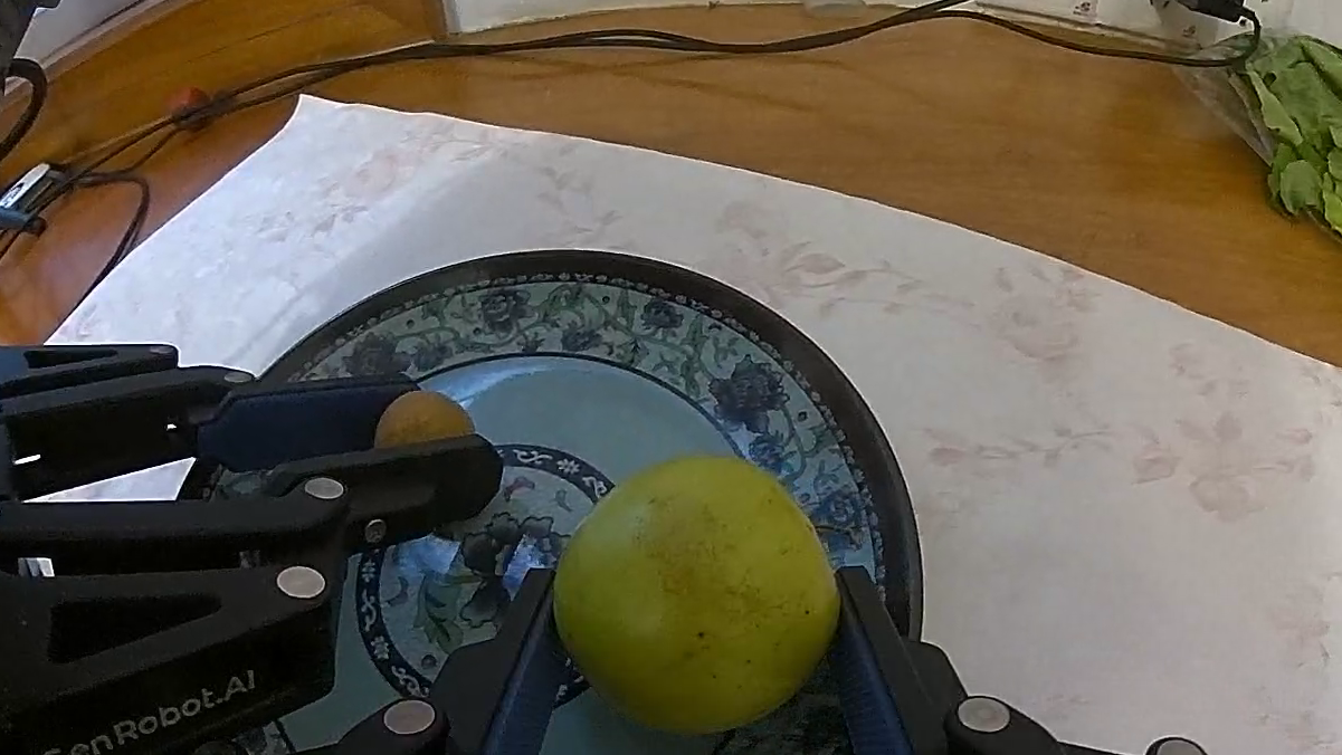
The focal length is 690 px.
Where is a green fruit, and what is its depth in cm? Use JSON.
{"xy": [696, 588], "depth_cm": 9.4}
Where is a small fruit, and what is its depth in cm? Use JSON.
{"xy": [417, 417], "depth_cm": 14.3}
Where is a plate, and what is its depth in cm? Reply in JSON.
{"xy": [597, 366], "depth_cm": 17.5}
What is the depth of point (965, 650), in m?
0.131
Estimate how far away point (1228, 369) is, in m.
0.172
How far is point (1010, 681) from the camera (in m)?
0.126
